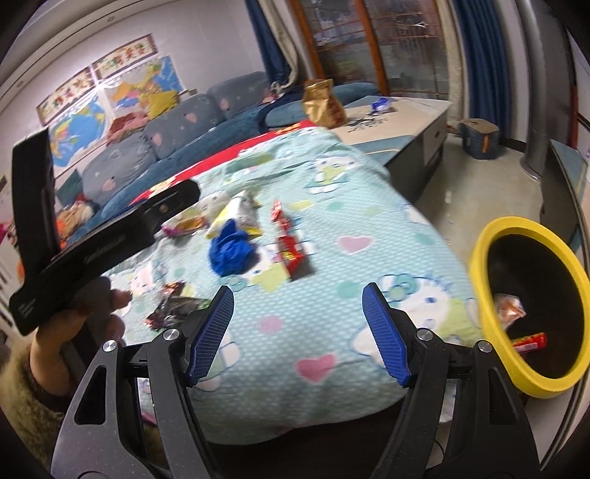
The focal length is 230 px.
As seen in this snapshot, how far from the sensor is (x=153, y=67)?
1864 millimetres

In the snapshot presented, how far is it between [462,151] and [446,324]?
5.858ft

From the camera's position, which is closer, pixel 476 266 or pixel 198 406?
pixel 198 406

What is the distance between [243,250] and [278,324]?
0.101 metres

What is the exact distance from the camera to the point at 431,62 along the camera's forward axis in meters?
1.378

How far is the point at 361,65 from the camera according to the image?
1.941 m

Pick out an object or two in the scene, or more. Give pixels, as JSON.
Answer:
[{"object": "yellow bin", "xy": [531, 306]}]

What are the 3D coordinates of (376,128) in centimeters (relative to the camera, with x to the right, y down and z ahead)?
(36.2, -46.8, 88.0)

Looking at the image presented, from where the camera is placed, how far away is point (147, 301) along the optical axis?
0.259 m

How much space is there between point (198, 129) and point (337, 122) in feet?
6.454

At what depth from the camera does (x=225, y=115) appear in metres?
2.487

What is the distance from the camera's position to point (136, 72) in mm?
1749

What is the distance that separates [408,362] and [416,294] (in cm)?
12.6

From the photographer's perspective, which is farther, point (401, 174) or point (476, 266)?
point (401, 174)

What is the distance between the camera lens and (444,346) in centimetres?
6.3

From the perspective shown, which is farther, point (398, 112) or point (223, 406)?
point (398, 112)

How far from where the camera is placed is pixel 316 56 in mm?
2122

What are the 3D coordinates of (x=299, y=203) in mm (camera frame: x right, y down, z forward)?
(7, -45, 332)
